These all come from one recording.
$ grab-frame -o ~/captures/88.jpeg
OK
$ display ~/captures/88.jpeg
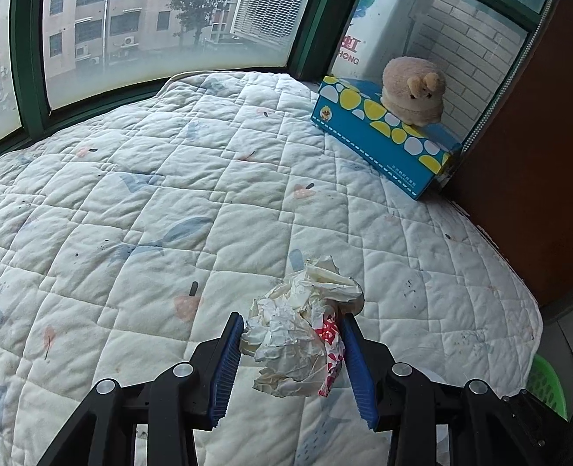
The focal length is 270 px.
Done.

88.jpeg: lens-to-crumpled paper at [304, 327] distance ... 0.10 m.
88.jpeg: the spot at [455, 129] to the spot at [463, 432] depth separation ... 0.83 m.
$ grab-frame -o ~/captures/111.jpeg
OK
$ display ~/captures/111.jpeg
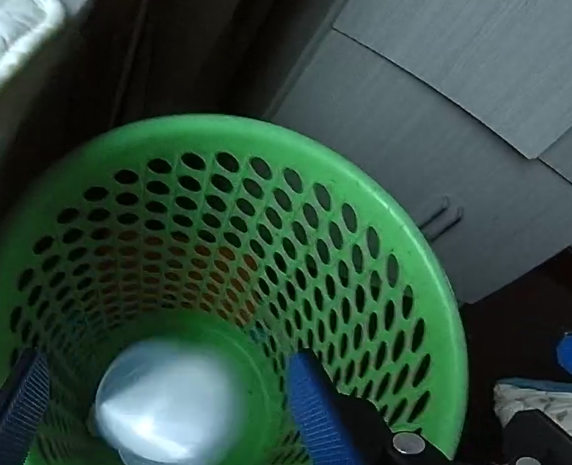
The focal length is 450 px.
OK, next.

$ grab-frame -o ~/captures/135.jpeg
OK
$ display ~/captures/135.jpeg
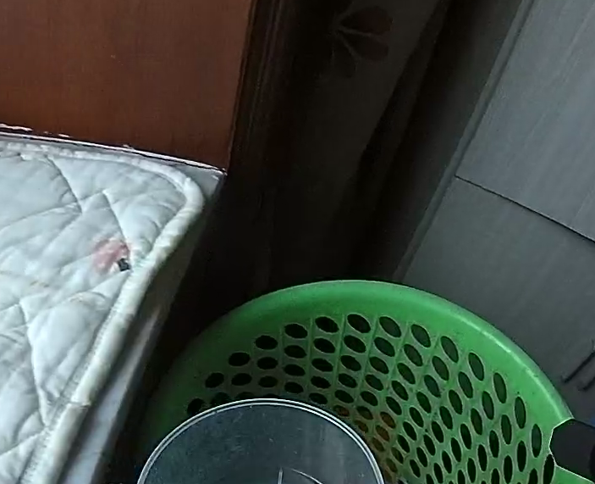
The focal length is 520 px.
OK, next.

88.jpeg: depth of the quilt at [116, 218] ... 0.22 m.
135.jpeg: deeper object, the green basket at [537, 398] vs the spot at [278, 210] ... The spot at [278, 210].
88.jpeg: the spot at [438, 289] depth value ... 0.26 m.
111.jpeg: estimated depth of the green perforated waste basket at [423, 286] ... 0.28 m.
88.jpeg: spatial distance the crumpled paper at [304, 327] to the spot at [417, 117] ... 0.32 m.
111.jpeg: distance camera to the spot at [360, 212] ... 0.30 m.
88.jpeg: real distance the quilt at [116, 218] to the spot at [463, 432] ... 0.29 m.
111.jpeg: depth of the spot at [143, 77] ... 0.67 m.
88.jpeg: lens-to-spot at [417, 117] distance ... 0.30 m.
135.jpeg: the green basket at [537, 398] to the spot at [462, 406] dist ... 0.07 m.
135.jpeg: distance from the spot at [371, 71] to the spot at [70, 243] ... 0.44 m.
